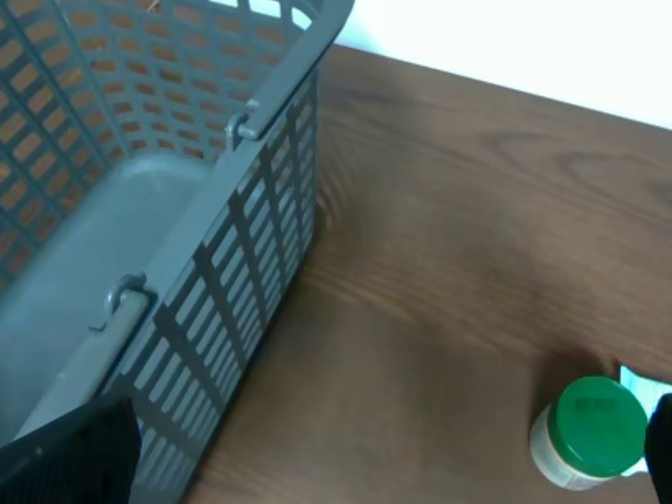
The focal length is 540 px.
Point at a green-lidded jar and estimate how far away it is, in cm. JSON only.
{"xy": [588, 430], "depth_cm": 37.3}
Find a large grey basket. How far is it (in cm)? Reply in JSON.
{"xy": [89, 65], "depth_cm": 46.2}
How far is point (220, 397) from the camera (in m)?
0.399
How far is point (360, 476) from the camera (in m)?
0.431
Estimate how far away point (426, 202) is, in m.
0.582
